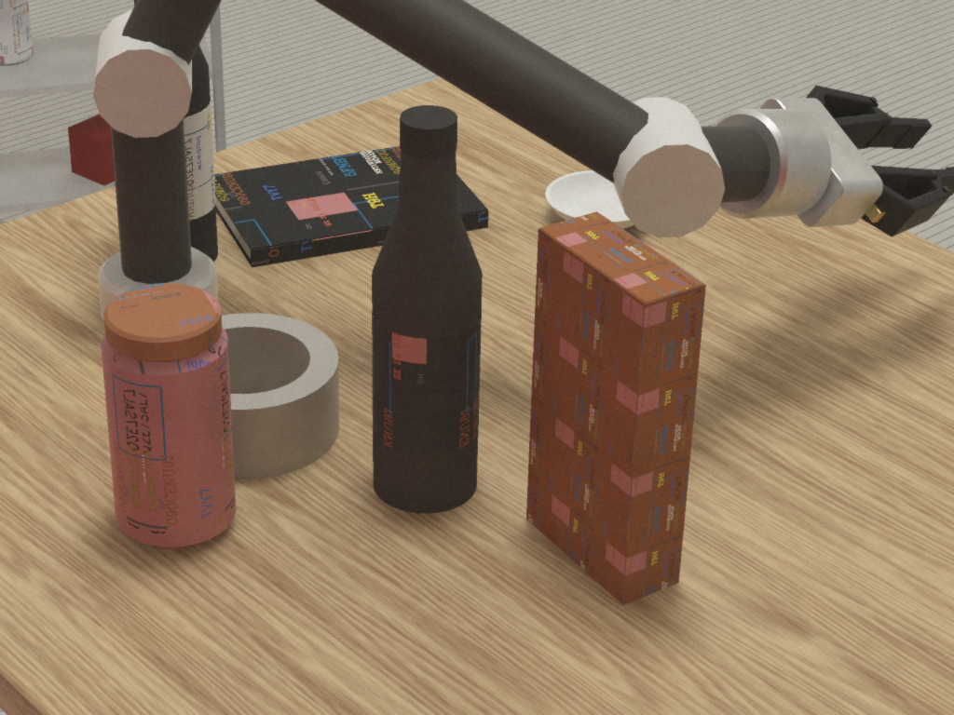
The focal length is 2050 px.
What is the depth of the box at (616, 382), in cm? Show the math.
Physical span ≈ 19.7 cm
Opposite edges: (608, 591), (623, 229)
Apparent span = √((623 - 608)² + (591 - 229)²) = 362 px
Depth = focal length · physical span / apparent span = 2050 · 19.7 / 362 = 111.6 cm
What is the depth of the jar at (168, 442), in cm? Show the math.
Physical span ≈ 14.5 cm
Opposite edges: (161, 283), (174, 549)
Apparent span = √((174 - 161)² + (549 - 283)²) = 266 px
Depth = focal length · physical span / apparent span = 2050 · 14.5 / 266 = 111.7 cm
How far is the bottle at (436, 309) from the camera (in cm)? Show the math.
Physical span ≈ 5.9 cm
Opposite edges: (372, 309), (481, 309)
Apparent span = 481 - 372 = 109 px
Depth = focal length · physical span / apparent span = 2050 · 5.9 / 109 = 111.0 cm
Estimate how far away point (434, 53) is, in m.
1.164
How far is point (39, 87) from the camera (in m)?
2.988
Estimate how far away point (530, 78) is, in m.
1.151
